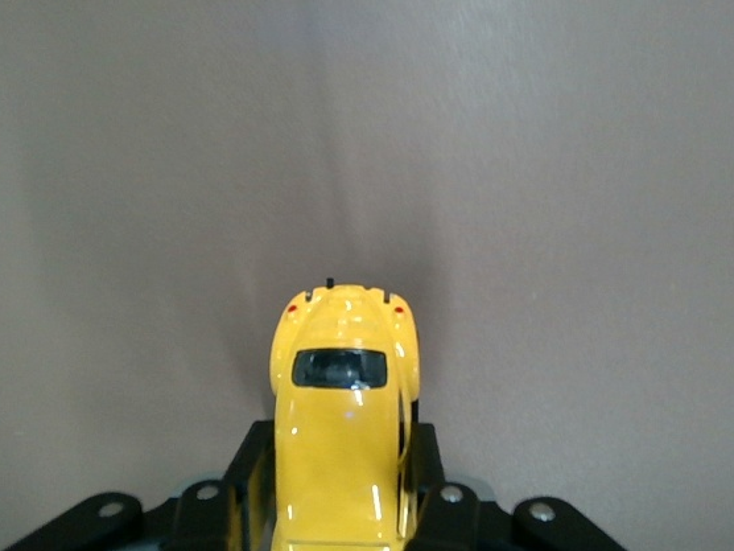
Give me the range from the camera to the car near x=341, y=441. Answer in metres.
0.145 m.
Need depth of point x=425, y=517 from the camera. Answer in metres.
0.108 m.
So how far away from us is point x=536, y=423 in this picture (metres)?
0.181 m.
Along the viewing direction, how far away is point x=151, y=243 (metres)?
0.183 m.
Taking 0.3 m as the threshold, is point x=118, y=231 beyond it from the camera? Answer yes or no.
No.
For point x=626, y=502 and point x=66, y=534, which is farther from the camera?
Point x=626, y=502.
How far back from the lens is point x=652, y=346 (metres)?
0.177 m.
